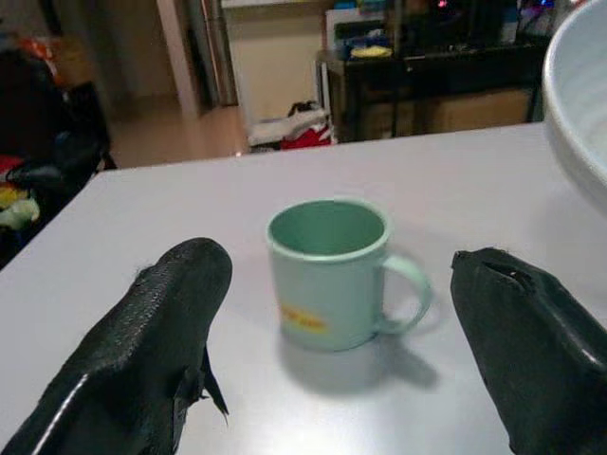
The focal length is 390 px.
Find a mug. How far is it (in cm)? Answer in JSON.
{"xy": [332, 270], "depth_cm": 22.8}
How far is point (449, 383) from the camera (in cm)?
24.3
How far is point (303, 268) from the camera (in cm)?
23.0
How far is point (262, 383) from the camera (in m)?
0.25
